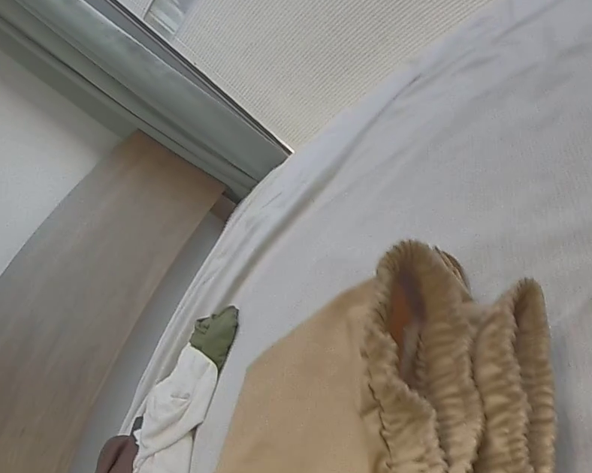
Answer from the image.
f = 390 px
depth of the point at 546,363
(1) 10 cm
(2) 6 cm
(1) 10 cm
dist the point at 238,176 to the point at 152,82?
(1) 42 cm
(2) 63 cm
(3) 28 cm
(1) 42 cm
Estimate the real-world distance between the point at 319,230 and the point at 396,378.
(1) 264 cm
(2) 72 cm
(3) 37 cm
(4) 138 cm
(3) 37 cm
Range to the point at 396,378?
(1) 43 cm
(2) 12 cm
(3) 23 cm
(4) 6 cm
(2) 12 cm
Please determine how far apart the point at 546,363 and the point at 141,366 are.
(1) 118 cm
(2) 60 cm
(1) 118 cm
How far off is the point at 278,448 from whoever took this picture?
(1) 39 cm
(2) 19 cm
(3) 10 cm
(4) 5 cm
(2) 19 cm
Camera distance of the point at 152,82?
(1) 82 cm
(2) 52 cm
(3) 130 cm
(3) 130 cm
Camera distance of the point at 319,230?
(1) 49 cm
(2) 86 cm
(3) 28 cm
(1) 49 cm
